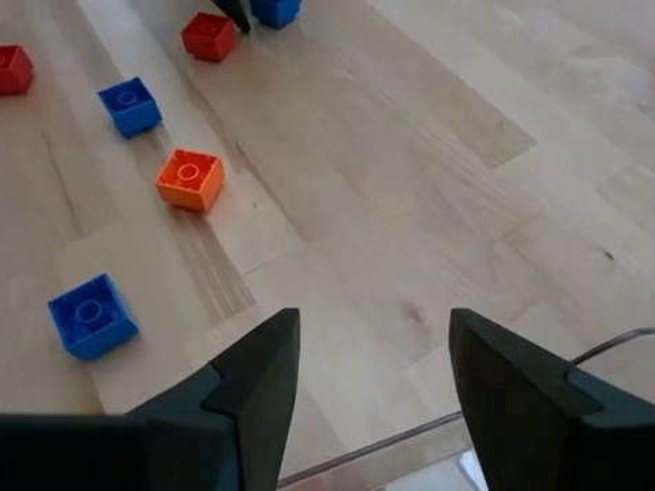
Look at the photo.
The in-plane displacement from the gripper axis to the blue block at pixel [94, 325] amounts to 5.3 inches left and 2.4 inches down.
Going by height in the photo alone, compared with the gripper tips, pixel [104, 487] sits lower.
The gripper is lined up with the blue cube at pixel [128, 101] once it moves 6.4 inches left and 1.7 inches up.
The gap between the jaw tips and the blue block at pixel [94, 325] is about 7.1 inches.
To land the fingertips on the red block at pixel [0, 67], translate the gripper 10.5 inches left, 2.7 inches up and 10.6 inches forward.
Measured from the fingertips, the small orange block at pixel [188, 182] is 8.1 inches away.
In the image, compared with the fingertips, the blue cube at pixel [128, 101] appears higher.
